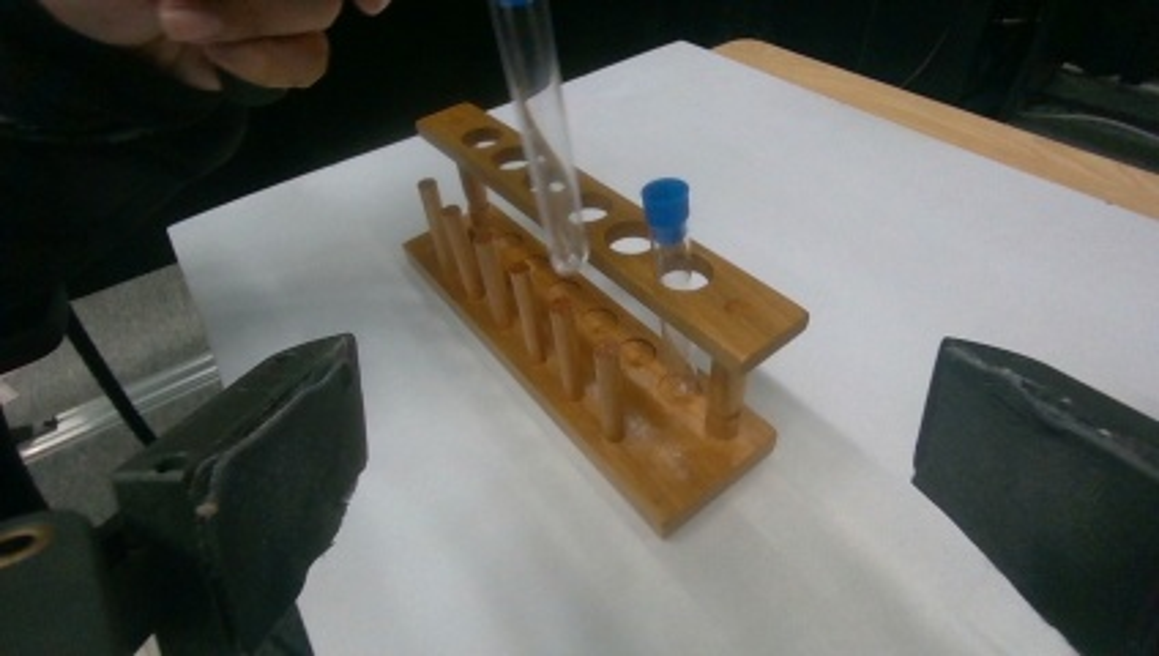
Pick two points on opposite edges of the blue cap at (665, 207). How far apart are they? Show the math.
Real size: about 2.1 cm
Opposite edges: (665, 179), (665, 241)
Size in pixels = 241 - 179 = 62 px
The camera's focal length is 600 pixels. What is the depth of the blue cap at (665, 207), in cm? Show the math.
Distance = focal length * real size / size in pixels = 600 * 2.1 / 62 = 20.3 cm
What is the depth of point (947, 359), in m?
0.08
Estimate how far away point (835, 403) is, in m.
0.28
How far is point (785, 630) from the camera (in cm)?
21.3
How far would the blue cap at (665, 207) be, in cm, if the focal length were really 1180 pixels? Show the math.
Distance = focal length * real size / size in pixels = 1180 * 2.1 / 62 = 40.0 cm
